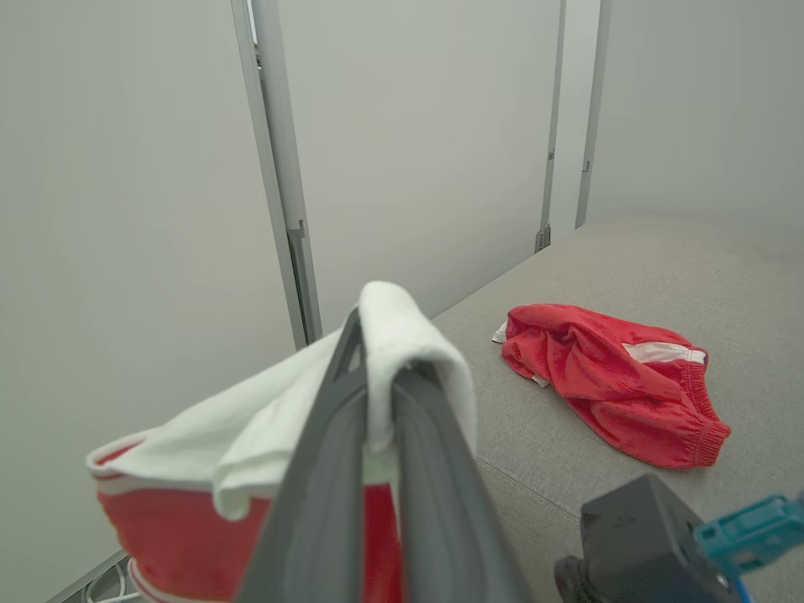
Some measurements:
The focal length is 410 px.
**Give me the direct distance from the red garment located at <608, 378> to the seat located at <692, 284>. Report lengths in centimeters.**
Just about 43.5 cm.

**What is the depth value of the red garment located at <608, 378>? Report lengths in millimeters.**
About 410 mm from the camera.

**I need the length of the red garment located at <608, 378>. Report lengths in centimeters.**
That's around 25.6 cm.

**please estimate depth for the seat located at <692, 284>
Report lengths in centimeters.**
I'd say 70.3 cm.

